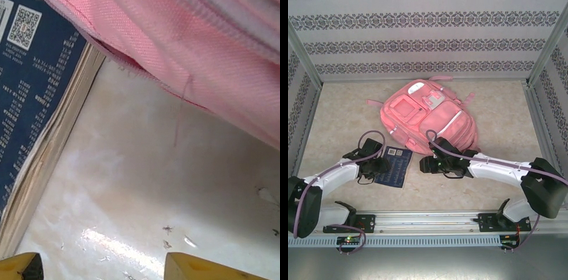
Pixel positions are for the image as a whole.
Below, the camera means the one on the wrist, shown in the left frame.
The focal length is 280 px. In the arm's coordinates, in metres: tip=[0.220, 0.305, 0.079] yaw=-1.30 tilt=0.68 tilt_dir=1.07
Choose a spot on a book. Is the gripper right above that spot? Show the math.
Book: pixel (8, 129)
Going straight down, the gripper lands at: (167, 222)
Error right in the picture ≈ -0.115 m
Error up in the picture ≈ 0.056 m
Picture right, in the arm's axes = (cos(yaw), sin(yaw)) = (cos(-1.30), sin(-1.30)) = (0.267, -0.964)
Picture up, in the arm's axes = (-sin(yaw), cos(yaw)) = (0.964, 0.267)
Move = error right × picture right + error up × picture up = -0.115 × (0.267, -0.964) + 0.056 × (0.964, 0.267) = (0.023, 0.126) m
Goal = tip + move = (0.220, 0.305) + (0.023, 0.126) = (0.243, 0.431) m
Length of the move = √(0.023² + 0.126²) = 0.128 m
Lined up (within 0.02 m)? 0.128 ≥ 0.02, so no
